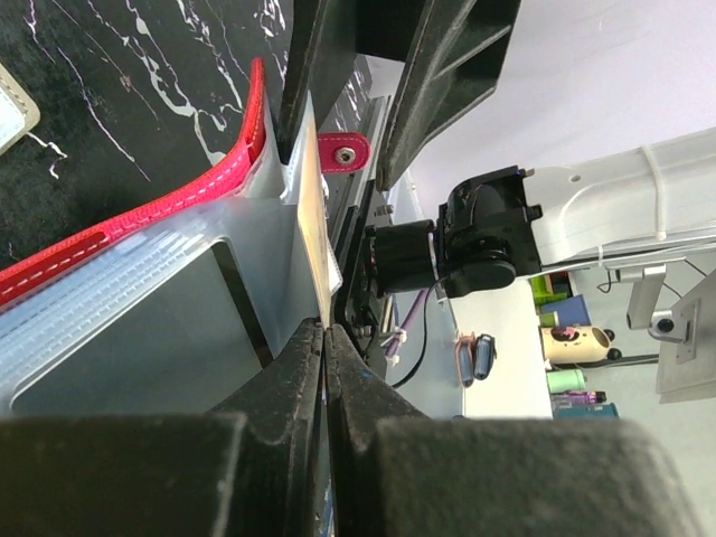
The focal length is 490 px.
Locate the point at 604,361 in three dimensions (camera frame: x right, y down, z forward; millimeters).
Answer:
(1399, 533, 2812)

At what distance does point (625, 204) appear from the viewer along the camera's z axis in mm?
351

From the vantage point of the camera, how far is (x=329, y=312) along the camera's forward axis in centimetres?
14.5

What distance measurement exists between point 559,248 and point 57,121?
33.8cm

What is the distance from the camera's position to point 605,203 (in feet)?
1.16

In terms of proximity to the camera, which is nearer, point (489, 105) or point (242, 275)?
point (242, 275)

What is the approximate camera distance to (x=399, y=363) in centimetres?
50.9

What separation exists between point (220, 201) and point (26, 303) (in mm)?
47

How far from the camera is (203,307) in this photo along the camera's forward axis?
0.384 ft

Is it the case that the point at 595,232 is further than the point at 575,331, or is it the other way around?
the point at 575,331

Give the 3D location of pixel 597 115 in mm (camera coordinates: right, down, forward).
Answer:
(301, -192, 624)

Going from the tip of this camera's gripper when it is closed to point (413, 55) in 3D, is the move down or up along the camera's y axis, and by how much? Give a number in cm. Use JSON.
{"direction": "up", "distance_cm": 8.3}

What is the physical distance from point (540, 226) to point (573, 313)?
2912 mm

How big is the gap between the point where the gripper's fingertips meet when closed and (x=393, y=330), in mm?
363

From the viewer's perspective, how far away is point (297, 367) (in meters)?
0.10

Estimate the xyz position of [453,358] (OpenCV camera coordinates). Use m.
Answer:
(0.166, 0.158, 0.857)

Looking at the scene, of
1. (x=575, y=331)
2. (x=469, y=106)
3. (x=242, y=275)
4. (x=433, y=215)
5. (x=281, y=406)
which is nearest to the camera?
(x=281, y=406)

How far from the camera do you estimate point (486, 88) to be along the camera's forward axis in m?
0.19

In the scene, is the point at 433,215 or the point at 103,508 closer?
the point at 103,508

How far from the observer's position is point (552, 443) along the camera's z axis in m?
0.03

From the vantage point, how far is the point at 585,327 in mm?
2876

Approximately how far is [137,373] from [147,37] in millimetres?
160

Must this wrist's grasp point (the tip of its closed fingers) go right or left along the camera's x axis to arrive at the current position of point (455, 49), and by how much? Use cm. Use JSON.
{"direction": "right", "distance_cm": 4.4}

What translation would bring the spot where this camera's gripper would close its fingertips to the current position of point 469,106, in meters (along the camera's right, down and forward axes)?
(0.053, -0.081, 0.038)

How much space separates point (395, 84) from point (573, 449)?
2.109 ft

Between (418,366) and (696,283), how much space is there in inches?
21.63

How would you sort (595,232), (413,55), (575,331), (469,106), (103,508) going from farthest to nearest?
(575,331) → (595,232) → (469,106) → (413,55) → (103,508)
